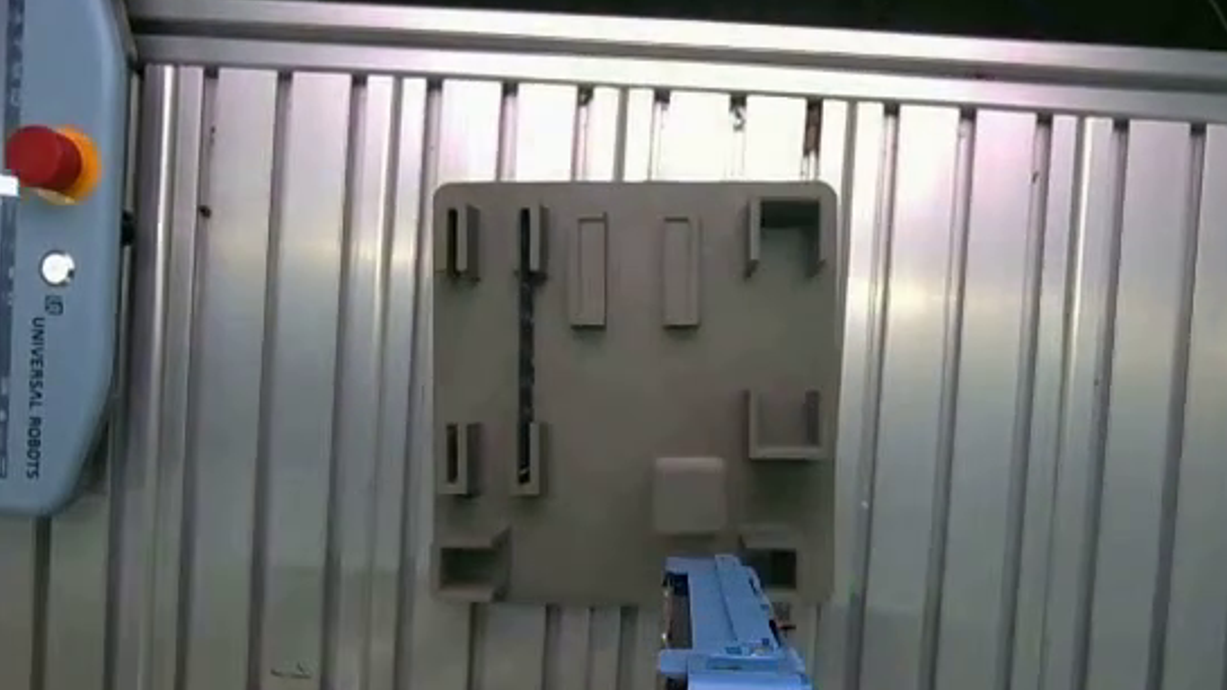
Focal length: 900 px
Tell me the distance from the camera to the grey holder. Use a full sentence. The grey holder is at a depth of 459 mm.
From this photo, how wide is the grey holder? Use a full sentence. Measured across, the grey holder comes to 206 mm.
